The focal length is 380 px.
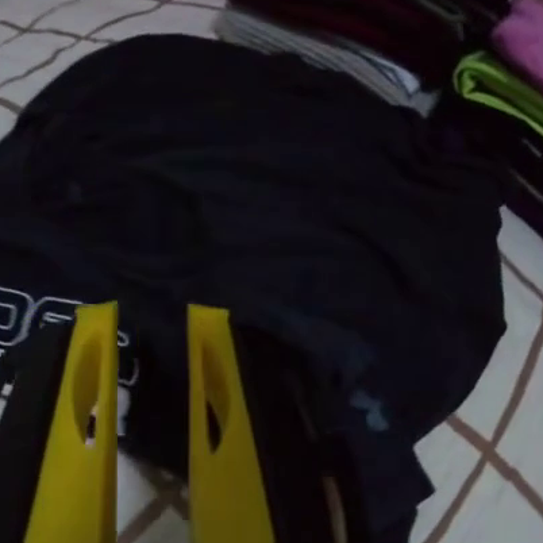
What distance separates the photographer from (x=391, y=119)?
0.557 metres

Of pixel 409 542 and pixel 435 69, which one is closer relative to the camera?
pixel 409 542

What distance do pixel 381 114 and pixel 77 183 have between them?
0.446m

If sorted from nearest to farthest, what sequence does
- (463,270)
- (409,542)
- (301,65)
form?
(409,542) → (463,270) → (301,65)

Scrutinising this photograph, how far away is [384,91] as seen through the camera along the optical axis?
606mm

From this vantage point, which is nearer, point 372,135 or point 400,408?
point 400,408

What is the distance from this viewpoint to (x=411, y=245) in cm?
47.7

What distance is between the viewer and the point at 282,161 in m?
0.517

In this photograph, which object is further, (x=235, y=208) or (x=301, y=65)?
(x=301, y=65)

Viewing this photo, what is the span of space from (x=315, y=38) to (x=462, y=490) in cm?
67.2

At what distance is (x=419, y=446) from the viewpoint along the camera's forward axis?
371mm

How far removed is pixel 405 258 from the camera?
0.467 meters

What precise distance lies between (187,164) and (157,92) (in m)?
0.166

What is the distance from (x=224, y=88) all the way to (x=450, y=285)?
41.9 cm

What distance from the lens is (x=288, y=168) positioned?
513 mm

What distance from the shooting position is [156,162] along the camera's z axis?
484 millimetres

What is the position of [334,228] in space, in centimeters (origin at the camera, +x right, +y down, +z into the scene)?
(7.7, -5.2, 47.2)

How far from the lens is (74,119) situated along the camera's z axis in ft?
1.641

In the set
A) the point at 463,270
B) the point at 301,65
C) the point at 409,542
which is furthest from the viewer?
the point at 301,65

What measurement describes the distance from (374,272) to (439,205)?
0.493 ft

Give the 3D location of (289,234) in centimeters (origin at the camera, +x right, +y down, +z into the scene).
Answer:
(2.2, -4.4, 45.8)

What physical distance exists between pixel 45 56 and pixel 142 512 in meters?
0.850

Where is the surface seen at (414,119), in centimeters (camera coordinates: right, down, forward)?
(21.9, -22.8, 55.2)
